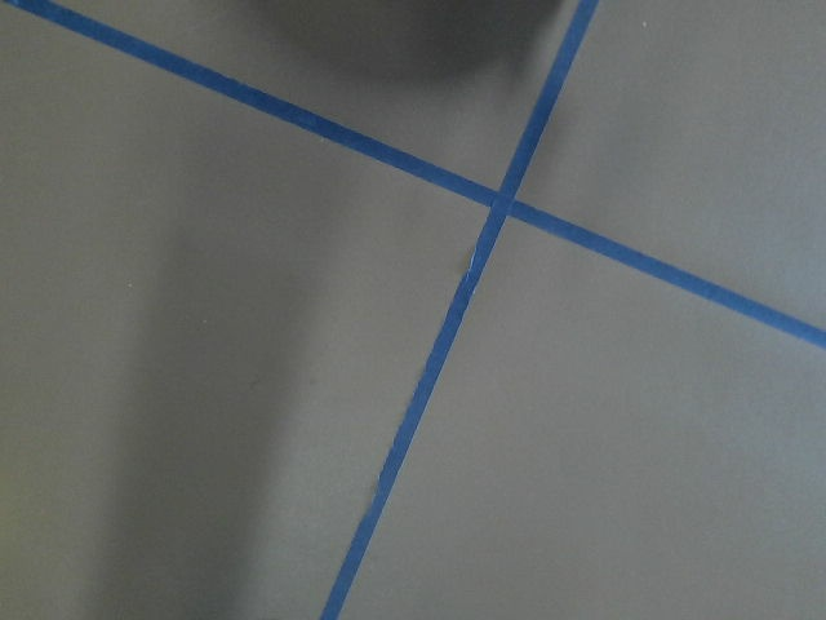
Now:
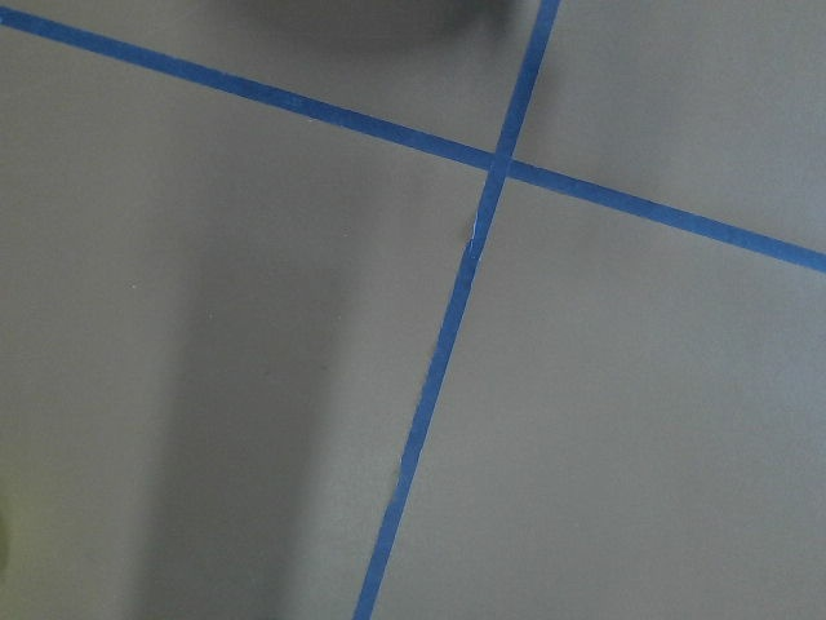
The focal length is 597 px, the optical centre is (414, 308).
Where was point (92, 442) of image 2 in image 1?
[74, 434]
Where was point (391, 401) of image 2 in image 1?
[375, 419]
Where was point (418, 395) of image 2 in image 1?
[401, 417]
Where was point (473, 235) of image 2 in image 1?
[469, 268]
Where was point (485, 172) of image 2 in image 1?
[488, 209]
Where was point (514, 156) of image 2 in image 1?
[517, 197]
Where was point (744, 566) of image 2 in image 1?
[689, 601]
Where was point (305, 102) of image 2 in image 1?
[319, 122]
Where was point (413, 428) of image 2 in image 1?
[393, 447]
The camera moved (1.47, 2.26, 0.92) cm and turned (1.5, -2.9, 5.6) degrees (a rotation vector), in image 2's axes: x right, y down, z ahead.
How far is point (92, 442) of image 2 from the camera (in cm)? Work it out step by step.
Match in image 1: (74, 434)
Lens distortion: small
Corrected for the turn = (74, 434) rotated by (-1.5, 2.9, -5.6) degrees = (125, 477)
Parallax in y = 477 - 442 = 35 px
Pixels from centre = 477 - 308 = 169 px
Depth = (focal length * move down - pixels from centre * move ahead) / parallax = (597 * 2.26 - 169 * 0.92) / 35 = (1349.22 - 155.48) / 35 = 1193.74 / 35 = 34.1 cm
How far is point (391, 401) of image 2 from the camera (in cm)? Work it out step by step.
Match in image 1: (375, 419)
Lens distortion: small
Corrected for the turn = (375, 419) rotated by (-1.5, 2.9, -5.6) degrees = (417, 437)
Parallax in y = 437 - 401 = 36 px
Pixels from centre = 437 - 308 = 129 px
Depth = (focal length * move down - pixels from centre * move ahead) / parallax = (597 * 2.26 - 129 * 0.92) / 36 = (1349.22 - 118.68) / 36 = 1230.54 / 36 = 34.2 cm
